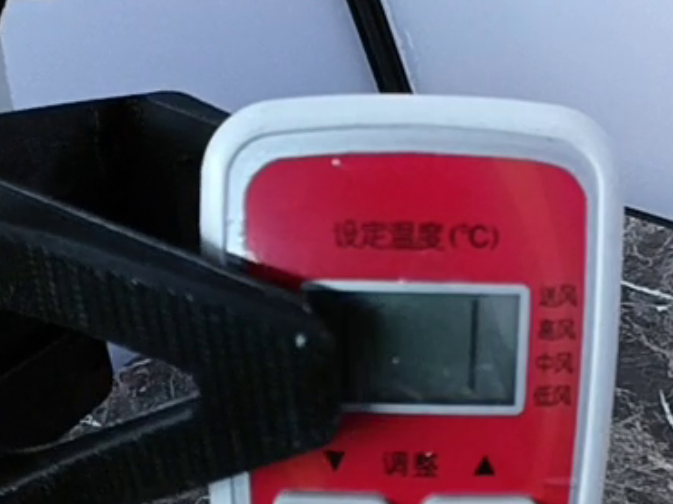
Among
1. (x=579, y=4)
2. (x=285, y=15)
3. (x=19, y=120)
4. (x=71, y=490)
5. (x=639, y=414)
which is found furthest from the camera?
(x=285, y=15)

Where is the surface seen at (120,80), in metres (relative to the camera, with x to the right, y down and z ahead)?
(-0.229, -0.182, 0.617)

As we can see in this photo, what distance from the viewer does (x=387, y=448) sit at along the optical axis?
7.4 centimetres

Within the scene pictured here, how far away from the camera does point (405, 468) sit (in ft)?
0.243

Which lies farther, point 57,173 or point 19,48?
point 19,48

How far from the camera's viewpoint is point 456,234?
2.86 inches

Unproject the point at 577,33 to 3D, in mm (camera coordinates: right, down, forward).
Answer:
(216, -205, 518)

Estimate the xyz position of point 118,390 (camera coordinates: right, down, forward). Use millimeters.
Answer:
(-229, 140, 613)

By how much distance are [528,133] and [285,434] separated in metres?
0.045

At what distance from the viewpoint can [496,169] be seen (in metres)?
0.072

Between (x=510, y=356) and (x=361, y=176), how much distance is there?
28 millimetres

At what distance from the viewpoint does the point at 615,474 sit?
13.32 inches

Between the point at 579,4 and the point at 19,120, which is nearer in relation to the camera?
the point at 19,120

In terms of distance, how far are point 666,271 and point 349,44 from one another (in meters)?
0.480

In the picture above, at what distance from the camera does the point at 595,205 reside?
0.071m

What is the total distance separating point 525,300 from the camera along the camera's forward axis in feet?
0.237

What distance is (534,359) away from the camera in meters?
0.072

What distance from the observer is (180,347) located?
66mm

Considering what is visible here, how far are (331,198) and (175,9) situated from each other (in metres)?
0.634

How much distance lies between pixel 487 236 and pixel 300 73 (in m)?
0.697

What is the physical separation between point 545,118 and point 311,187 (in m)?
0.030

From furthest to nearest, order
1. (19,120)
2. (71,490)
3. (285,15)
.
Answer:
(285,15)
(19,120)
(71,490)

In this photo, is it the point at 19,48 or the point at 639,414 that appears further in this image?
the point at 19,48
